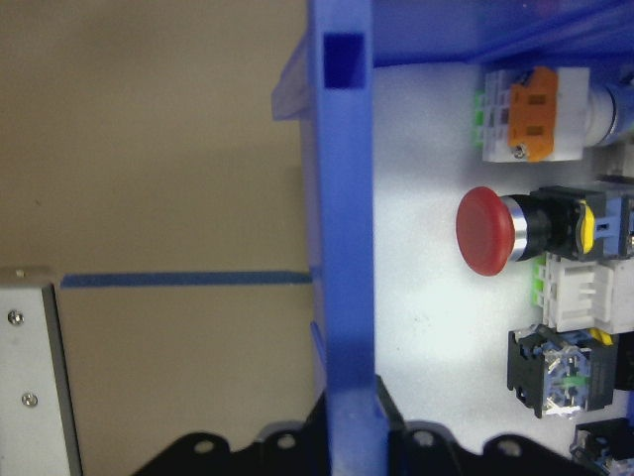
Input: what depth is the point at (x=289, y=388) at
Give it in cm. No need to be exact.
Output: 33cm
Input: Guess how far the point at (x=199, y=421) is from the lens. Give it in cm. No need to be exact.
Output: 34cm
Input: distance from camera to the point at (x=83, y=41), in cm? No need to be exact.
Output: 28cm
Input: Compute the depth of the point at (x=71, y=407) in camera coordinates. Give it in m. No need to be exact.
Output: 0.33m
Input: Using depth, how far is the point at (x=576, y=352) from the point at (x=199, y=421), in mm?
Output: 254mm
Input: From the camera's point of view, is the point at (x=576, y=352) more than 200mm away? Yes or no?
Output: yes
